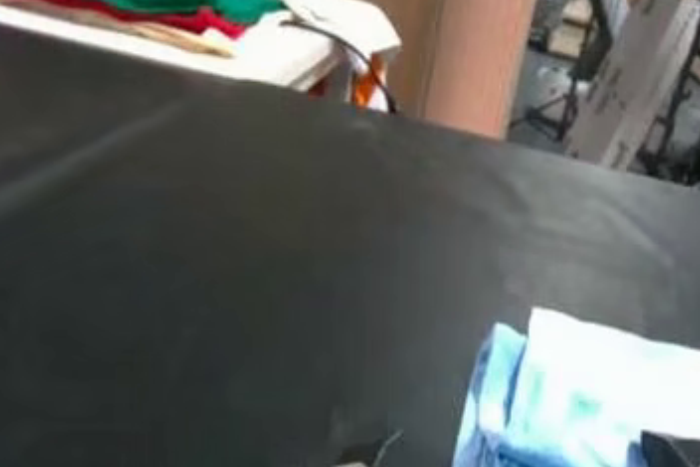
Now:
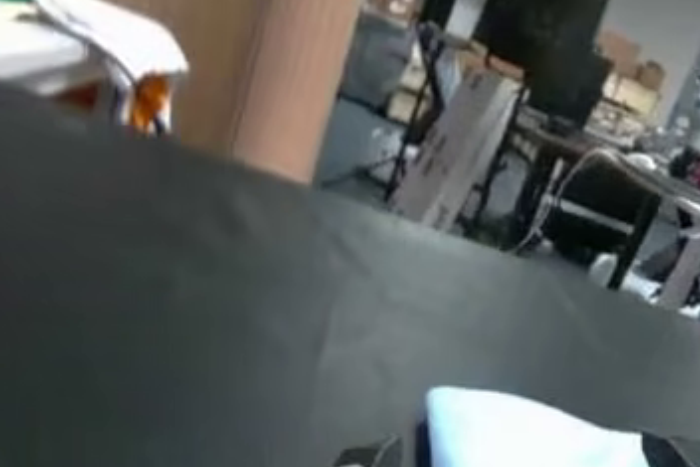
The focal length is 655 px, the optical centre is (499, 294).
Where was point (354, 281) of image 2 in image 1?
[644, 253]
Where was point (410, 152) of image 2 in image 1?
[581, 88]
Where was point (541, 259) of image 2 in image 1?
out of view
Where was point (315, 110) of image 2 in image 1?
[505, 62]
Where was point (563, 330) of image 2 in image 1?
out of view
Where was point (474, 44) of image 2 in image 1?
out of view
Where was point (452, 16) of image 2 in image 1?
out of view
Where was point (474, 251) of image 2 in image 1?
out of view
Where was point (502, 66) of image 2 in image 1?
out of view
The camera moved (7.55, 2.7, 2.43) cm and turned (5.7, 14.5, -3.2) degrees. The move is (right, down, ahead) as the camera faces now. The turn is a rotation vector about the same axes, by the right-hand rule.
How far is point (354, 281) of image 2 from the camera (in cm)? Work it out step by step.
In image 1: (644, 253)
Lens distortion: small
With the camera's turn undone = (644, 253) rotated by (-5.7, -14.5, 3.2) degrees = (476, 322)
Parallax in x = 476 - 354 = 122 px
Pixels from centre = 476 - 499 = -23 px
Depth = (focal length * move right - pixels from centre * move ahead) / parallax = (655 * 7.55 - (-23) * 2.43) / 122 = (4945.25 - (-55.89)) / 122 = 5001.14 / 122 = 41.0 cm
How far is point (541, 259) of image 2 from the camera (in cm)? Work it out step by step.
In image 1: out of view, so can't triangulate
Depth: about 386.9 cm
